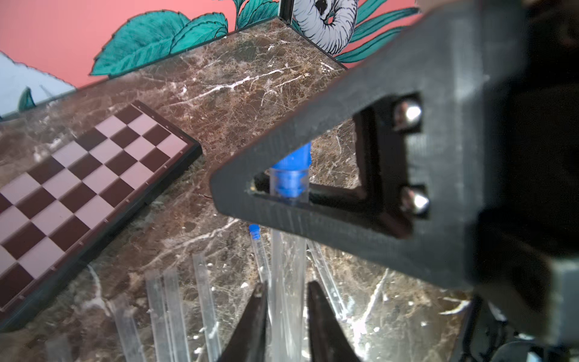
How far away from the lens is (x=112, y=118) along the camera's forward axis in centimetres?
33.2

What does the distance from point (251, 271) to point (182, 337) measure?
102 mm

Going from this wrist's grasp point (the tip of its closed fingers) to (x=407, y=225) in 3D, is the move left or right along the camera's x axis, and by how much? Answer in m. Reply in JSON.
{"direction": "right", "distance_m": 0.035}

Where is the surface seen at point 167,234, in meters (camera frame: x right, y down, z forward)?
(-0.168, 0.080, 0.293)

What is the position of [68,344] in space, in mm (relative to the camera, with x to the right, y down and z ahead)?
(-240, 177, 225)

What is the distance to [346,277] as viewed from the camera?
0.304 m

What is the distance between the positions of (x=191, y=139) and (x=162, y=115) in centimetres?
10.3

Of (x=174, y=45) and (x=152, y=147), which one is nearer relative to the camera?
(x=152, y=147)

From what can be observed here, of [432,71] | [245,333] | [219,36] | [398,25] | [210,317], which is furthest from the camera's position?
[219,36]

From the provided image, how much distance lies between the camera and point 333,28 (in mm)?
599

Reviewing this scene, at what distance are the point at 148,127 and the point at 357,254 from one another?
382mm

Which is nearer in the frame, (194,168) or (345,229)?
(345,229)

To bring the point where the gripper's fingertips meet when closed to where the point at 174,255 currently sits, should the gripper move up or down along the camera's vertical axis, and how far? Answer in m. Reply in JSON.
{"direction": "down", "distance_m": 0.054}

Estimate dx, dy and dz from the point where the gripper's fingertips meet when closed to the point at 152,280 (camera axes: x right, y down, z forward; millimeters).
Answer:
(-172, 77, 168)

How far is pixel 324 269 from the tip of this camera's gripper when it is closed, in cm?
23.1

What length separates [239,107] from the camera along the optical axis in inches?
16.73

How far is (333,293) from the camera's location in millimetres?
291

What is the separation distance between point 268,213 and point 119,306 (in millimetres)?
298

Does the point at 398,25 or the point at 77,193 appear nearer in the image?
the point at 77,193

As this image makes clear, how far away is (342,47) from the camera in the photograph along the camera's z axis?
60.7cm

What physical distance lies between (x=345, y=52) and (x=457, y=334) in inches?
25.43

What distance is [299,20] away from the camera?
0.666 meters

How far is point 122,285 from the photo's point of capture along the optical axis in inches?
10.12

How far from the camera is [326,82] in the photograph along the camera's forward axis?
50.7cm

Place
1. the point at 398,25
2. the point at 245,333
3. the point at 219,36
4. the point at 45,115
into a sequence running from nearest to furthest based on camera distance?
the point at 245,333 → the point at 45,115 → the point at 398,25 → the point at 219,36

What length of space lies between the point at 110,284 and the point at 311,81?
51.0 centimetres

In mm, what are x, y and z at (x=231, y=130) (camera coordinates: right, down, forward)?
(-102, -82, 394)
